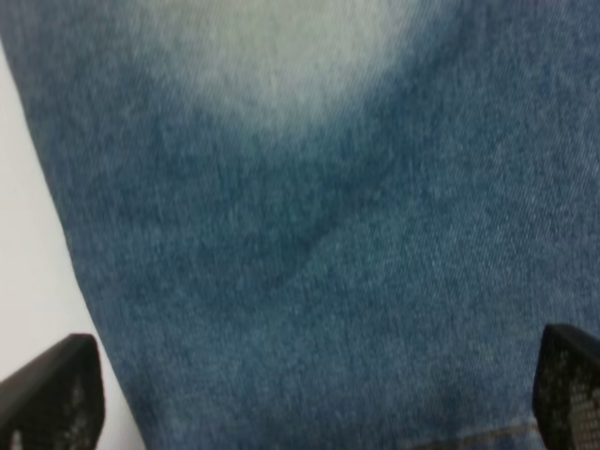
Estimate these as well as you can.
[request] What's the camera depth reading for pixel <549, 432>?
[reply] 11.1 cm
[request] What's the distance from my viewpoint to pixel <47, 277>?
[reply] 16.7 cm
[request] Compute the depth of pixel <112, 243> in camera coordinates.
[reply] 16.5 cm
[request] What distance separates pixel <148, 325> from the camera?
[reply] 17.0 cm
